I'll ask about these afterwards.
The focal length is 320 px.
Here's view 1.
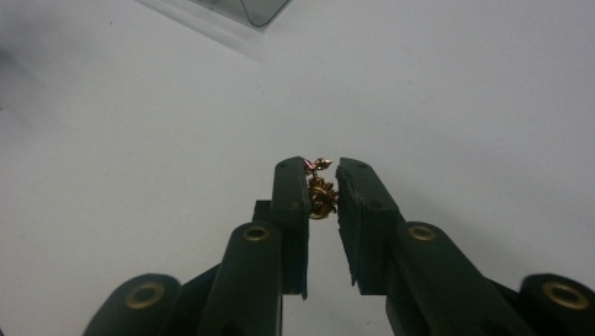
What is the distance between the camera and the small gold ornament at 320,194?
about 9.7 centimeters
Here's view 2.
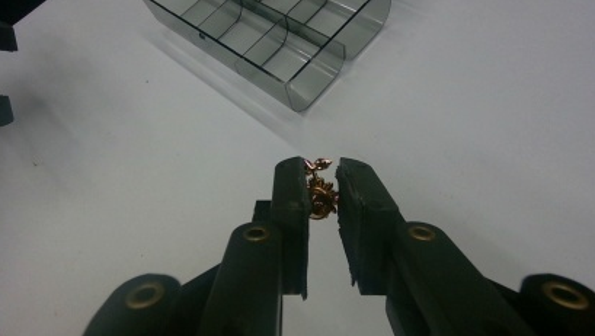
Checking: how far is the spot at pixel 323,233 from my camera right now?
about 20.7 centimeters
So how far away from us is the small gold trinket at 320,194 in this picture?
about 9.7 centimeters
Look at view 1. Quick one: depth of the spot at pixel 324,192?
about 9.7 centimeters
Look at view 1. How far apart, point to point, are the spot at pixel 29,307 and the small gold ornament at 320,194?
about 20.8 centimeters
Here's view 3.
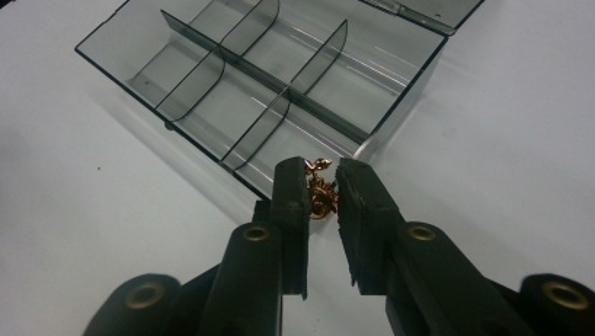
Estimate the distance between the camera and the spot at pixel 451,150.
about 18.3 centimeters
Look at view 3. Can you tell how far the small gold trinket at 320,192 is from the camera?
about 9.8 centimeters
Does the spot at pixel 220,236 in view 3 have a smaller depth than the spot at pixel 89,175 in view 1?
yes
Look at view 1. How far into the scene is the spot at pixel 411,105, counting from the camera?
about 19.6 centimeters
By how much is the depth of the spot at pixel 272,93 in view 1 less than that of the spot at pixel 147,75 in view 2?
7.3 centimeters
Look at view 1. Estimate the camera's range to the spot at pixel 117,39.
about 28.1 centimeters
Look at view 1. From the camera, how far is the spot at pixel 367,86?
about 20.8 centimeters
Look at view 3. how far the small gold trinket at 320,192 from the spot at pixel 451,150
about 11.9 centimeters
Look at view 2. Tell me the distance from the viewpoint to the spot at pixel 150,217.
about 23.3 centimeters
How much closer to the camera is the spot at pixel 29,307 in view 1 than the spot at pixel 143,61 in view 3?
5.3 centimeters
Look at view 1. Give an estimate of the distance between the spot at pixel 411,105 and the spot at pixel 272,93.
about 9.2 centimeters
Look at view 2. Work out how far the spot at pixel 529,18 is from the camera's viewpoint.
about 24.5 centimeters
